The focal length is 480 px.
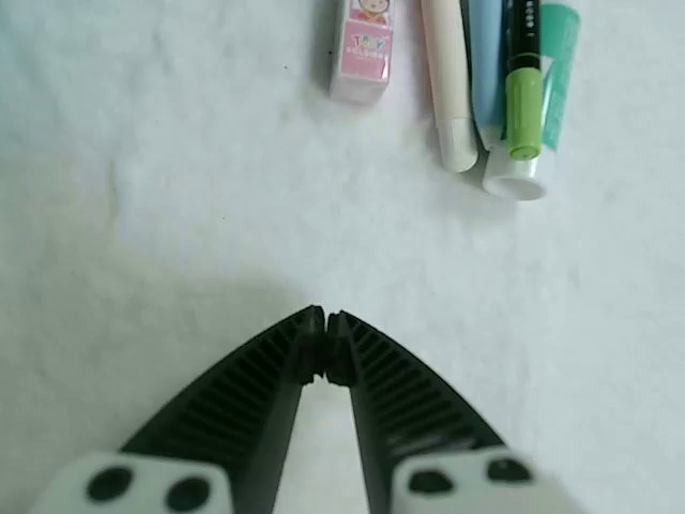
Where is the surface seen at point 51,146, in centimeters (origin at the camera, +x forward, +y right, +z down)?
(17.7, -11.0, -4.1)

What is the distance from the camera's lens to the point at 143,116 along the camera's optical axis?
0.185 m

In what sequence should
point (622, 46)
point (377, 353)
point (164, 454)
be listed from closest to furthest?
point (164, 454) → point (377, 353) → point (622, 46)

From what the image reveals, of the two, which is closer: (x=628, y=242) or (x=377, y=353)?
(x=377, y=353)

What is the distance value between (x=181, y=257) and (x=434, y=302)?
98 mm

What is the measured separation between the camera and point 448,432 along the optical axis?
0.296 ft

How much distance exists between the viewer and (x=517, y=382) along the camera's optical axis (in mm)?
193

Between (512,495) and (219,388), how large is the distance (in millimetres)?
61

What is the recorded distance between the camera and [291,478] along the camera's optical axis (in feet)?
0.581

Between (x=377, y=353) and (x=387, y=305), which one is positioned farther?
(x=387, y=305)

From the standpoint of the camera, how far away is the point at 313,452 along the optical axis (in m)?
0.180

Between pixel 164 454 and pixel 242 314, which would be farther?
pixel 242 314

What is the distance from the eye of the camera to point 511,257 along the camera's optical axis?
0.200 metres

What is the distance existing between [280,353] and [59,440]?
10.5 centimetres

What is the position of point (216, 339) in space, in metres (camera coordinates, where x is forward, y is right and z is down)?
(0.178, -0.050, 0.030)

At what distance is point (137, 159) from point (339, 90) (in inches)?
3.19

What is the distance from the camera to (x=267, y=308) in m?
0.180

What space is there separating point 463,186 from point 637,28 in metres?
0.120

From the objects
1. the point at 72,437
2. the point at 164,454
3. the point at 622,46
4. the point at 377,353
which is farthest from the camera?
the point at 622,46

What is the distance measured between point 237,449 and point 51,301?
0.399 ft

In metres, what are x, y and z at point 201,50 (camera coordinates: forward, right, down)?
(0.191, -0.060, -0.082)

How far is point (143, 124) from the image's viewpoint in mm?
184

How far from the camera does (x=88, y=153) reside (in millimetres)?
179
